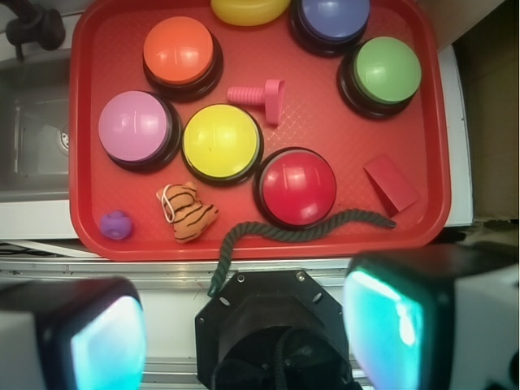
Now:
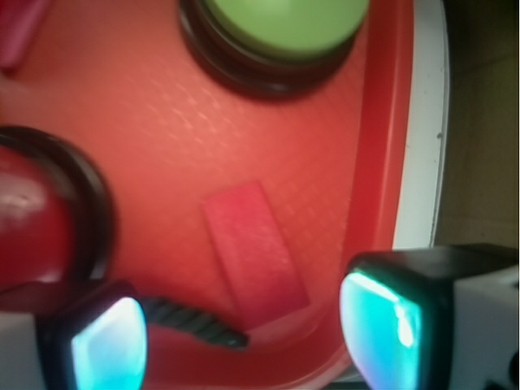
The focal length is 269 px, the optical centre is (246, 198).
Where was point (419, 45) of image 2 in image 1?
[444, 77]
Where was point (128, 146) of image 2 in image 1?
[331, 150]
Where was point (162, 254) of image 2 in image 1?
[352, 191]
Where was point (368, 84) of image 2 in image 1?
[424, 103]
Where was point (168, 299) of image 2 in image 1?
[358, 210]
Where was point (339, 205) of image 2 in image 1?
[421, 159]
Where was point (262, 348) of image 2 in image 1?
[399, 229]
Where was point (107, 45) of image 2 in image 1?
[314, 110]
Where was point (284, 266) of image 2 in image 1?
[405, 187]
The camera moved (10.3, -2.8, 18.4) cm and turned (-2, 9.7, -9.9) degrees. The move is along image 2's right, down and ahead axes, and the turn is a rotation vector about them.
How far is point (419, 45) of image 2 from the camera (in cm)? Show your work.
In image 1: (444, 77)
Lens distortion: too large to triangulate
Depth by eye ≈ 14.3 cm
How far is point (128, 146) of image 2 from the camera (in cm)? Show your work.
In image 1: (331, 150)
Lens distortion: small
Without the rotation = (331, 150) rotated by (2, -9.7, 9.9) degrees = (291, 153)
Parallax in x = 291 - 128 = 163 px
Pixels from centre = 291 - 246 = 45 px
Depth = (focal length · move right - pixels from centre · move ahead) / parallax = (269 · 10.3 - 45 · 18.4) / 163 = (2770.7 - 828) / 163 = 1942.7 / 163 = 11.9 cm
